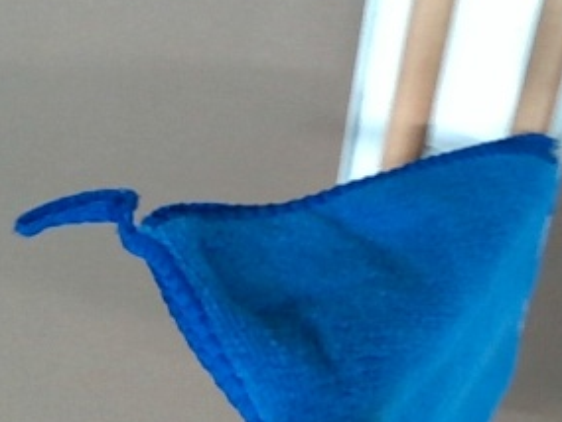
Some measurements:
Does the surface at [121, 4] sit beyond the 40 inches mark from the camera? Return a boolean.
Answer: false
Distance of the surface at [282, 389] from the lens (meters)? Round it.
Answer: 0.17 meters from the camera.
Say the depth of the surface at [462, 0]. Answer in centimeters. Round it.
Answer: Close to 35 centimeters.
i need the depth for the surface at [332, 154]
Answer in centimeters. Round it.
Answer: Its depth is about 39 centimeters.
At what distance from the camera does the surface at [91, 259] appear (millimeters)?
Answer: Somewhere near 444 millimeters.
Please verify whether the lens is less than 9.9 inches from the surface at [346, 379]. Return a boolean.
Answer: true
